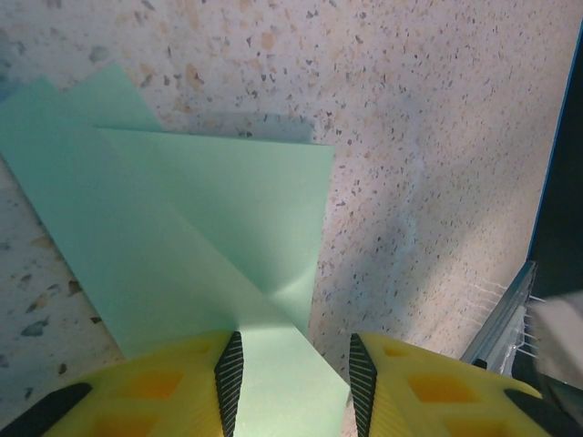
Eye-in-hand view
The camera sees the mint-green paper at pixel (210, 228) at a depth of 9.0 centimetres.
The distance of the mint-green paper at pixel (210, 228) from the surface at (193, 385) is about 3.9 centimetres.
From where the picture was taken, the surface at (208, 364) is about 6.9 centimetres away.
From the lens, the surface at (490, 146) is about 24.2 centimetres away.
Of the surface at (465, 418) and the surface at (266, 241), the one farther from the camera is the surface at (266, 241).
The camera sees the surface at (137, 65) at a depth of 7.1 centimetres.
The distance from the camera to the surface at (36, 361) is 7.1 centimetres.
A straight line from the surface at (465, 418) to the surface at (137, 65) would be 8.6 centimetres long.
